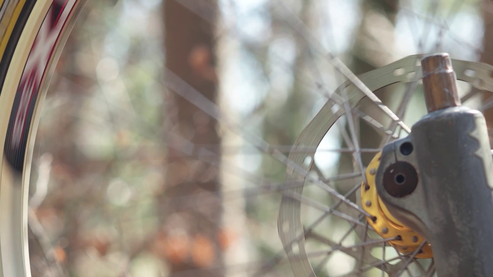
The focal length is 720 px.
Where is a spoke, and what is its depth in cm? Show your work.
Location: (348, 248)
Opposite edges: (306, 253), (398, 238)
Apparent span = √((398 - 306)² + (253 - 238)²) = 93 px
Actual span ≈ 5.9 cm
Depth = focal length × actual span / apparent span = 720 × 5.9 / 93 = 45.7 cm
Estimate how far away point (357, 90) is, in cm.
47.4
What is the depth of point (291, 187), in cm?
48.0
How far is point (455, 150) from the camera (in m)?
0.368
